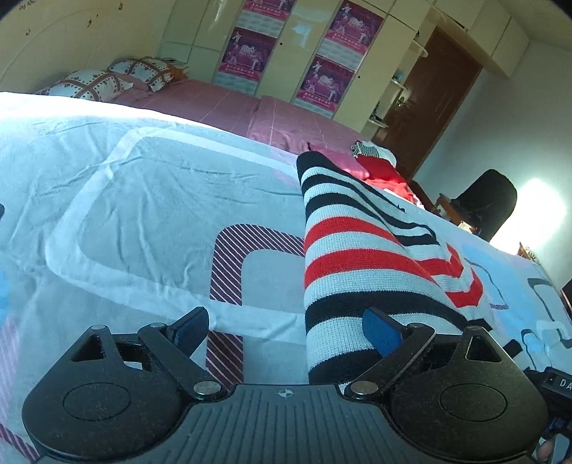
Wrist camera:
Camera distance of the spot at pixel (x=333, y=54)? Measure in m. about 1.85m
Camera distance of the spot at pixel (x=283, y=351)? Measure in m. about 0.16m
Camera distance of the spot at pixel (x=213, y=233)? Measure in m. about 0.21m
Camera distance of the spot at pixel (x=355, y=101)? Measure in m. about 2.17m
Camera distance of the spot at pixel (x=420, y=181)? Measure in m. about 3.18m
